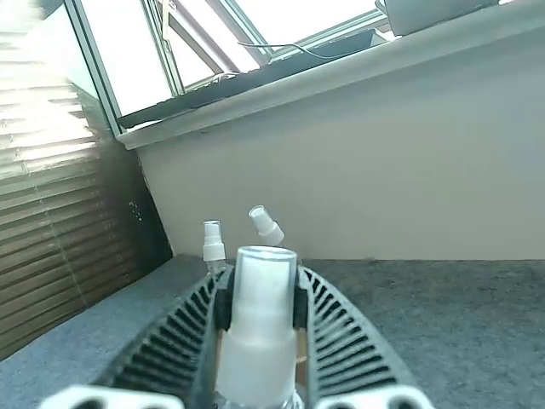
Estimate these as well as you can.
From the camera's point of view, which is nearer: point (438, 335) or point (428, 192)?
Point (438, 335) is in front.
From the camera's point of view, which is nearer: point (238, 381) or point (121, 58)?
Point (238, 381) is in front.
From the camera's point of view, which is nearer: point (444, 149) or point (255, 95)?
Point (444, 149) is in front.
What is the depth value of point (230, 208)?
About 68.0 cm from the camera.
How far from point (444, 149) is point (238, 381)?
~39.3 cm
